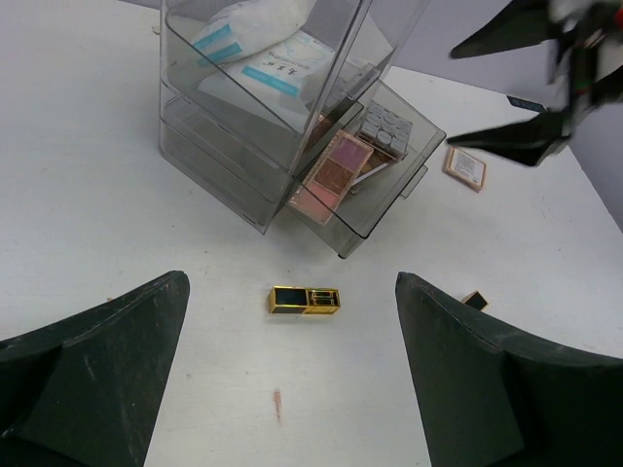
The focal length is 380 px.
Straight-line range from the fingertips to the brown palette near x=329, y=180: 0.280 m.
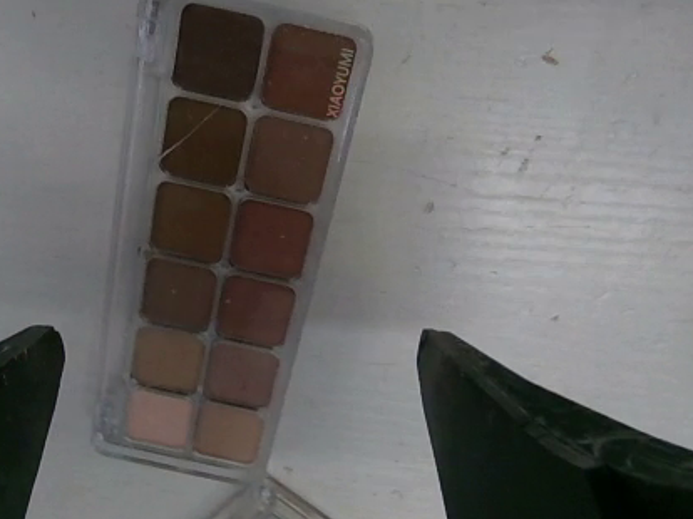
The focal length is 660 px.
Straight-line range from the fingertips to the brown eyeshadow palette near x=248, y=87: 0.061 m.
